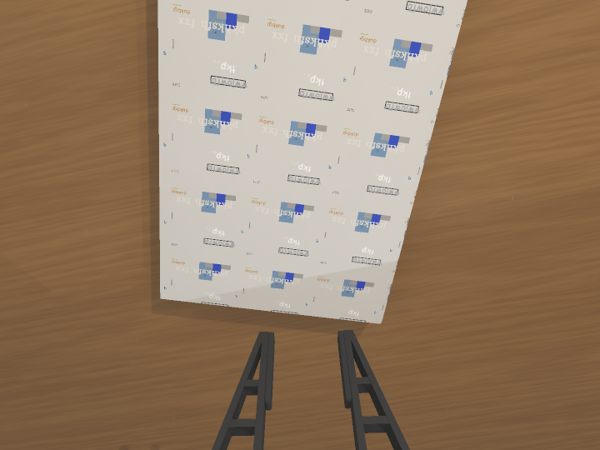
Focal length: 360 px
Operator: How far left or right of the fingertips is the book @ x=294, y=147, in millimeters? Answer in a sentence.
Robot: Compared with the fingertips, the book @ x=294, y=147 sits off to the side by 3 millimetres left.
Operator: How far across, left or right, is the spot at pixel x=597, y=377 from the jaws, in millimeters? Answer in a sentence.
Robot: I need to move sideways to line up with the spot at pixel x=597, y=377, and the move is 260 millimetres right.
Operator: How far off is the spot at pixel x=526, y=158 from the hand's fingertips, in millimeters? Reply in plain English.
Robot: Distance from the fingertips to the spot at pixel x=526, y=158: 215 millimetres.
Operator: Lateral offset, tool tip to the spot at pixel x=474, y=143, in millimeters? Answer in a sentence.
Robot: The arm's lateral step to align the jaws with the spot at pixel x=474, y=143 is 117 millimetres right.
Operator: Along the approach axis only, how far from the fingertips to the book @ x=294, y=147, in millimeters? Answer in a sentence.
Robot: The fingertips would come level with the book @ x=294, y=147 after a forward move of 139 millimetres.
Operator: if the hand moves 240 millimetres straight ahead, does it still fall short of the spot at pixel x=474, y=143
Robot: no
